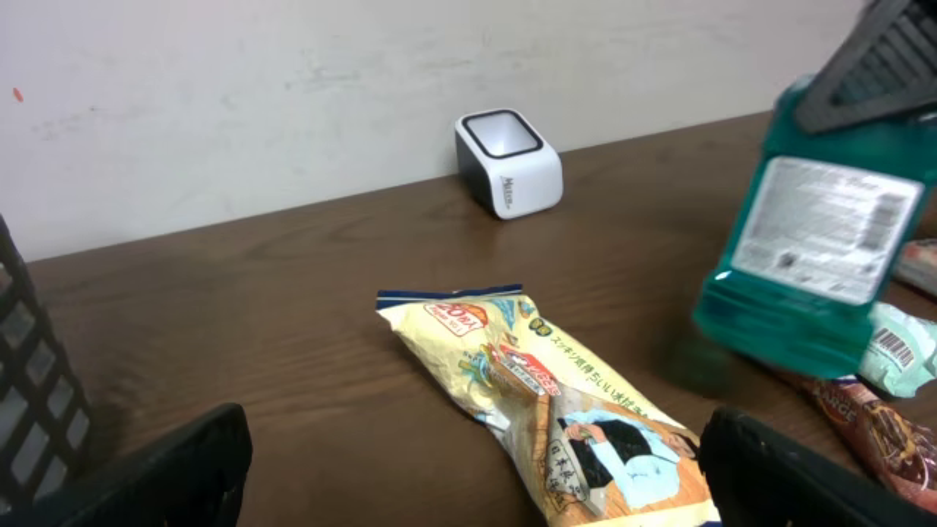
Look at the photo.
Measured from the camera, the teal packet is 28.6 cm away.
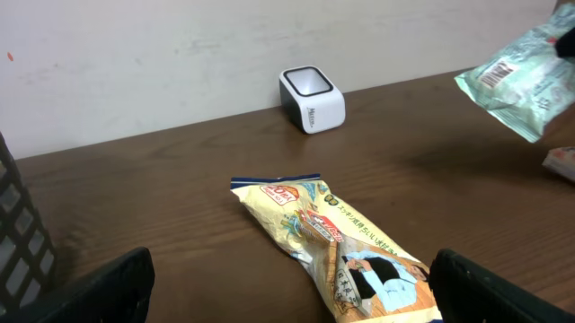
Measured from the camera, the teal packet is 24.4 cm away.
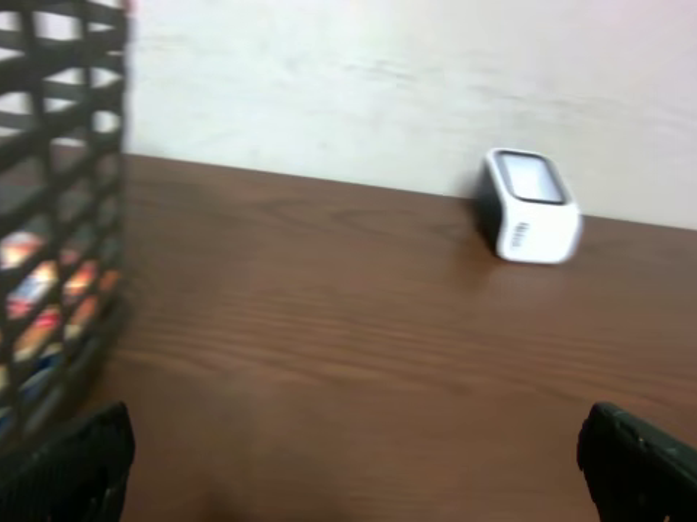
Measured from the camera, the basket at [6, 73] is 14.0 cm away.
